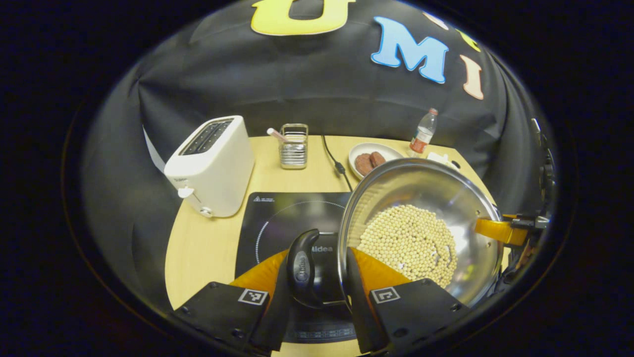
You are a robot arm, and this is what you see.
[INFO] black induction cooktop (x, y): <288, 223>
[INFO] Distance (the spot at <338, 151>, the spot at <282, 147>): 198 millimetres.
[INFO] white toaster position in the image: <210, 166>
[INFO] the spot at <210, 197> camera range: 261 millimetres.
